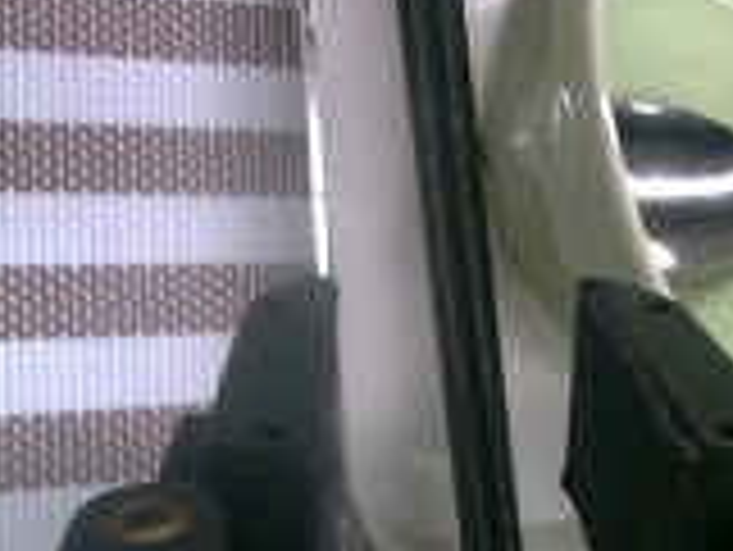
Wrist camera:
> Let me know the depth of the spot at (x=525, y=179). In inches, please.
It's 5.5 in away.
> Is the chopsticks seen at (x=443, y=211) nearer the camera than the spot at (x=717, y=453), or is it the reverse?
Should be the spot at (x=717, y=453).
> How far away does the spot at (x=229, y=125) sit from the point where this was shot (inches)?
It's about 6.6 in away.
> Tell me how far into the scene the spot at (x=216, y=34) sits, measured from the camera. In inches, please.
6.6 in.
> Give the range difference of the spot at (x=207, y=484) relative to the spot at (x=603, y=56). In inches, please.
Something like -1.4 in.
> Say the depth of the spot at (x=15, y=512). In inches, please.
Depth: 5.7 in.
